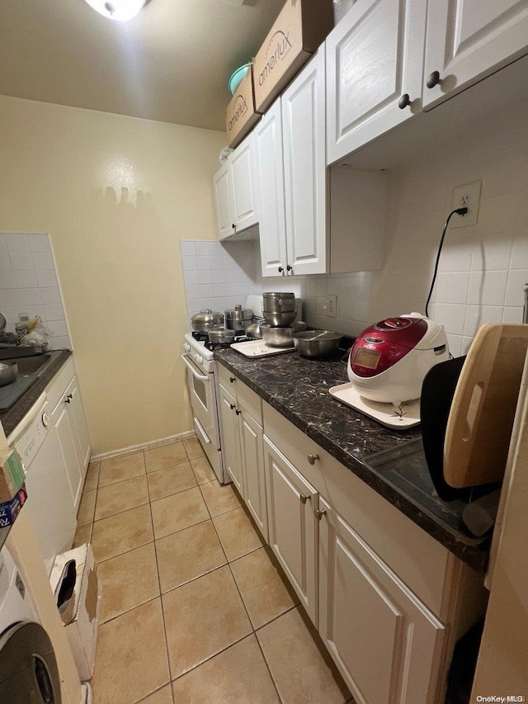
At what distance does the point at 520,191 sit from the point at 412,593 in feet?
3.51

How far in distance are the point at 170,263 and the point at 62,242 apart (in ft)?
2.30

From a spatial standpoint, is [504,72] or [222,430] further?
[222,430]

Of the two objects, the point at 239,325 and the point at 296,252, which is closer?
the point at 296,252

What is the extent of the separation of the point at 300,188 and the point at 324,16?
0.56 meters

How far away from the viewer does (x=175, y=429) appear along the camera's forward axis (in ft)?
8.17

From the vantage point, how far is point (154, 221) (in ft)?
6.94

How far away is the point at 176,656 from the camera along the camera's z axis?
105 cm

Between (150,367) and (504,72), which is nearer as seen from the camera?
(504,72)

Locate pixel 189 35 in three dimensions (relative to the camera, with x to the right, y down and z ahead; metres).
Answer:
(-0.35, -1.49, 1.33)

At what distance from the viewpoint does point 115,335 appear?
216 cm

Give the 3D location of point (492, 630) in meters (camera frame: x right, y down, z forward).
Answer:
(0.34, 0.41, 0.42)

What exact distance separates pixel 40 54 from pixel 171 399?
7.05 ft

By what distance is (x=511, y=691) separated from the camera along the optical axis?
414mm

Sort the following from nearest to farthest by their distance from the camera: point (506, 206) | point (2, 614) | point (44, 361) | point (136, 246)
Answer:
point (2, 614), point (506, 206), point (44, 361), point (136, 246)

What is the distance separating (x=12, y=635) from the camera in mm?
539

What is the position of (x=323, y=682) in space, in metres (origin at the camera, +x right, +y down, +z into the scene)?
(0.20, 1.13, 0.96)

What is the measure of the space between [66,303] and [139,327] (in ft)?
1.63

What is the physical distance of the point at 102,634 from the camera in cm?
113

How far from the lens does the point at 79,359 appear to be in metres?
2.09

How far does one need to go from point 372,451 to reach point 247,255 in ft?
7.02

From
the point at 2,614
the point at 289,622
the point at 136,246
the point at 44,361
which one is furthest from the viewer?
the point at 136,246

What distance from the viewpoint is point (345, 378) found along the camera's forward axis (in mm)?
1135
